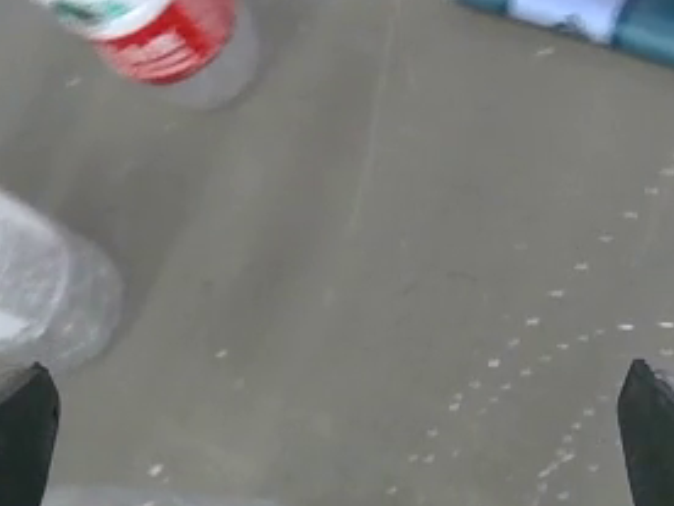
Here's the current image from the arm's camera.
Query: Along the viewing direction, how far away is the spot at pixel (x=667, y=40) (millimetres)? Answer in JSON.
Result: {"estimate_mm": 401}
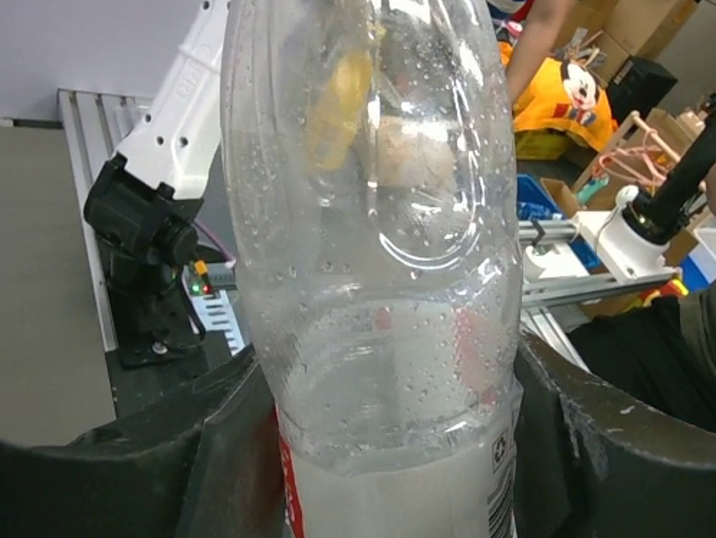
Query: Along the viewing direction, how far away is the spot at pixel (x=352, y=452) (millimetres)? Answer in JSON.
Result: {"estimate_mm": 88}
